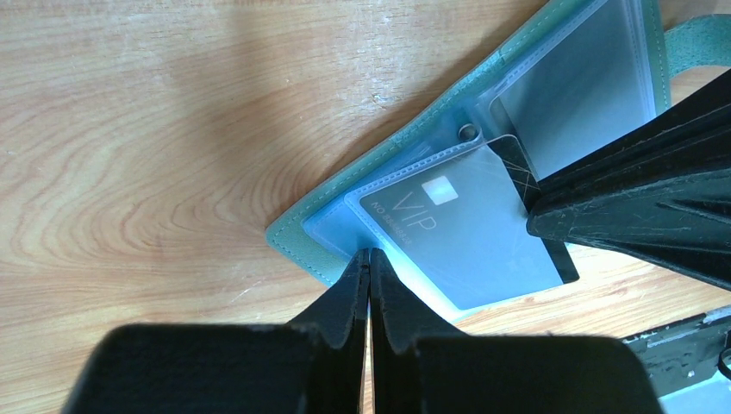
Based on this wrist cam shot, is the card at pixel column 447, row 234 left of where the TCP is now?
no
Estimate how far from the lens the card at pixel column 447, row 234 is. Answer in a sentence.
The depth of the card at pixel column 447, row 234 is 134 mm.
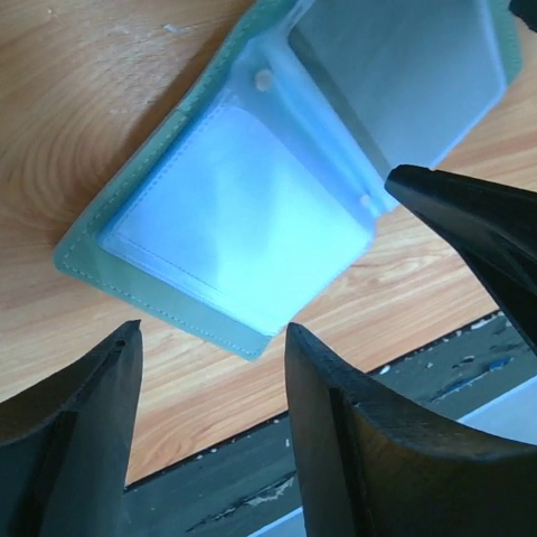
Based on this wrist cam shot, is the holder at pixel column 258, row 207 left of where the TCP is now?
no
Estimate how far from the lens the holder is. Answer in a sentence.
The depth of the holder is 157 mm.
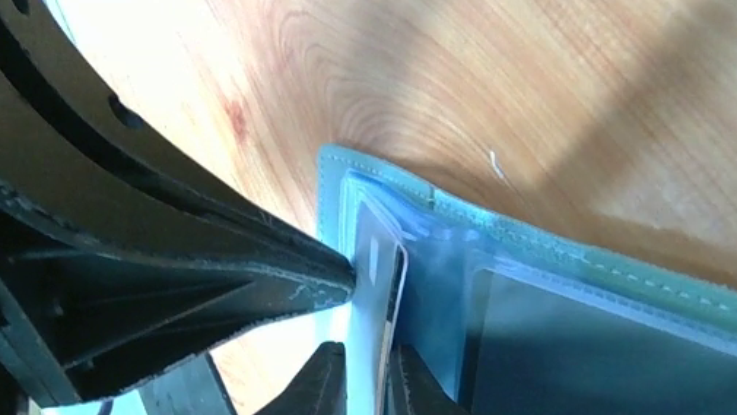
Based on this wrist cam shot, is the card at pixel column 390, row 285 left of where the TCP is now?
no
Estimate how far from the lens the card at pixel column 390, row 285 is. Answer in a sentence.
The depth of the card at pixel column 390, row 285 is 159 mm.
